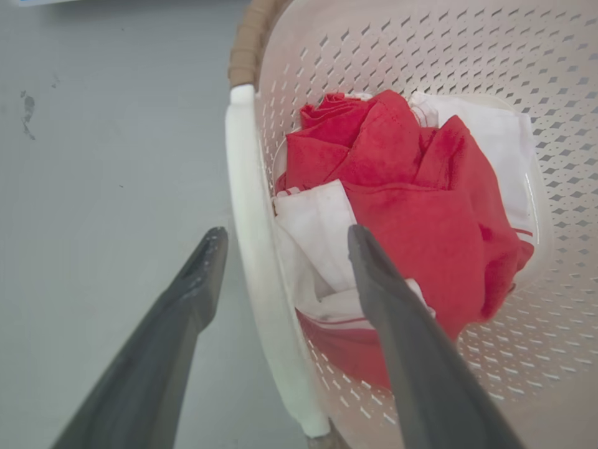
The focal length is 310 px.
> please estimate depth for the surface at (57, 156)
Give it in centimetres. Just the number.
26.1
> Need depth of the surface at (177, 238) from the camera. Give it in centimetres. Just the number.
26.6
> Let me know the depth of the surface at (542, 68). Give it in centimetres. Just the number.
23.4
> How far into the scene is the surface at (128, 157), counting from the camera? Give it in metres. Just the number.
0.266
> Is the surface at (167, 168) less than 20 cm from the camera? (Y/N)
N.
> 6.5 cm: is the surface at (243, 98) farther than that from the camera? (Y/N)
Y.
